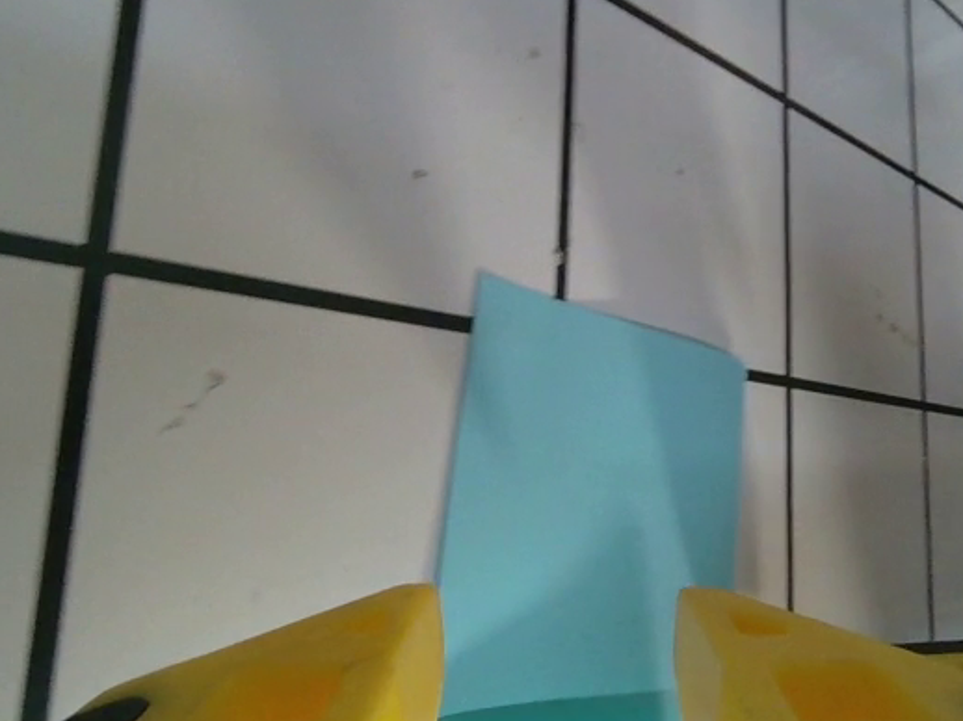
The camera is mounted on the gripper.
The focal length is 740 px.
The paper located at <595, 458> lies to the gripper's right.
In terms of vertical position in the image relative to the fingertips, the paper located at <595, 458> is further up.
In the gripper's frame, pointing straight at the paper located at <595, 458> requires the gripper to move down.
